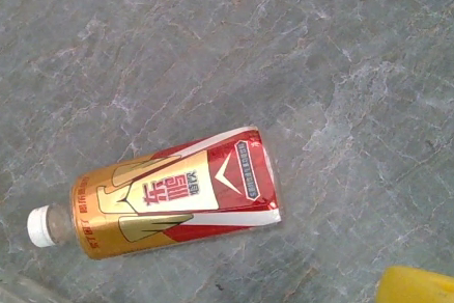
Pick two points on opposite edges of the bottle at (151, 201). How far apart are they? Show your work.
Actual span ~ 6.1 cm
Edges: (142, 156), (160, 246)
Apparent span = sqrt((160 - 142)**2 + (246 - 156)**2) = 92 px
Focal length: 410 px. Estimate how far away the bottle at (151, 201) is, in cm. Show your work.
Distance = focal length * actual span / apparent span = 410 * 6.1 / 92 = 27.2 cm
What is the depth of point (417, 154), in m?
0.29
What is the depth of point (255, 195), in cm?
24.8
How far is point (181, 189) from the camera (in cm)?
25.9
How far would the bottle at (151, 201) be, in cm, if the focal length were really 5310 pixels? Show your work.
Distance = focal length * actual span / apparent span = 5310 * 6.1 / 92 = 352.1 cm
